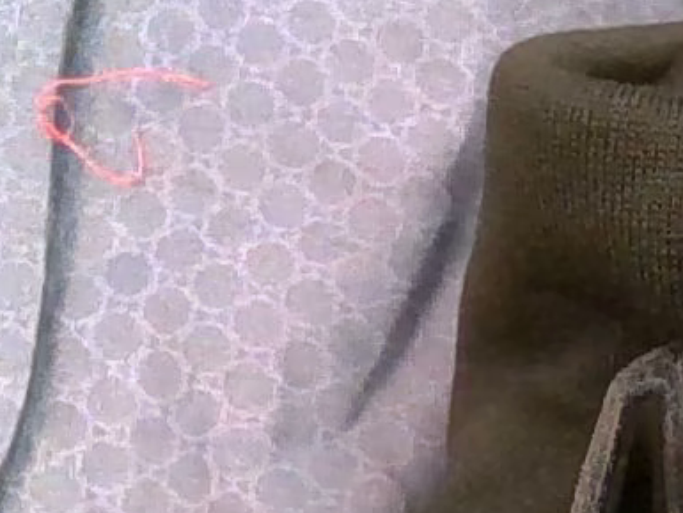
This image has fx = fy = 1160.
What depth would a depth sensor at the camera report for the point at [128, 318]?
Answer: roughly 0.206 metres
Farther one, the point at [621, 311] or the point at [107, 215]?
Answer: the point at [107, 215]
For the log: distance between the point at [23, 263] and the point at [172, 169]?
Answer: roughly 0.029 metres
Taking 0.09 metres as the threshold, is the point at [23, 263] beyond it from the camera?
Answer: yep
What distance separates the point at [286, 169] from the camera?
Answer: roughly 0.211 metres
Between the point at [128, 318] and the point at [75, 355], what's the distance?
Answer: roughly 0.010 metres
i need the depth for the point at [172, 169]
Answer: roughly 0.213 metres
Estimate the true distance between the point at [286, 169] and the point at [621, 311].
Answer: roughly 0.073 metres
